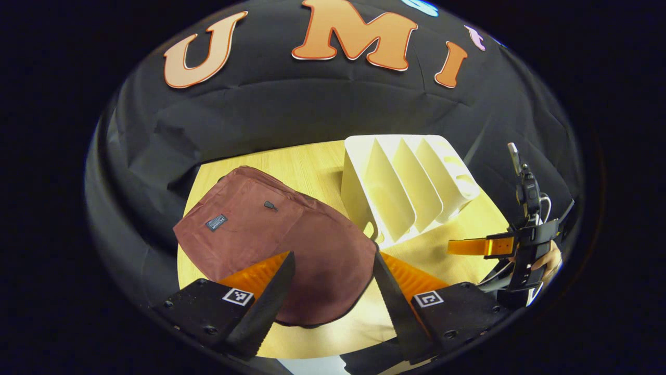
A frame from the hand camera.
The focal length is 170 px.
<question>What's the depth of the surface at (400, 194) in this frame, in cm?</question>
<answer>roughly 32.6 centimetres</answer>
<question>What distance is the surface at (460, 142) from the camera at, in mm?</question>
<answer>roughly 822 millimetres</answer>
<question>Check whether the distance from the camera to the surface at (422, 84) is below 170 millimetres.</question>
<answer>nope</answer>
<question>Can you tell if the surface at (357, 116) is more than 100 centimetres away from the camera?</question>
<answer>nope</answer>
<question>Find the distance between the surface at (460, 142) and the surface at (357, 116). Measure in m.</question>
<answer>roughly 0.815 metres</answer>
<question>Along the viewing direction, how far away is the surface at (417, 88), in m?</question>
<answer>roughly 0.449 metres</answer>
